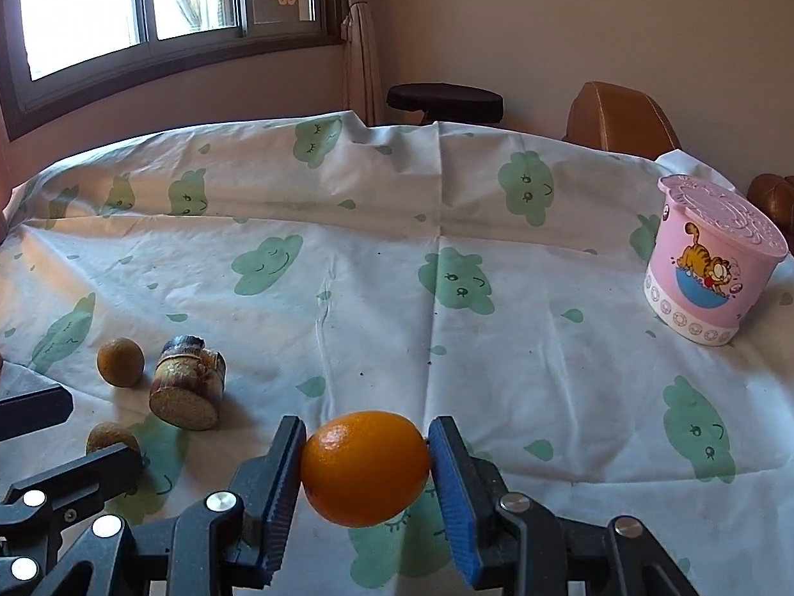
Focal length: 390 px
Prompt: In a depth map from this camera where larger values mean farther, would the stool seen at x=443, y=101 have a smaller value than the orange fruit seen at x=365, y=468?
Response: No

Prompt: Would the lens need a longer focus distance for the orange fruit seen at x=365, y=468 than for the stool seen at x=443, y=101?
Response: No

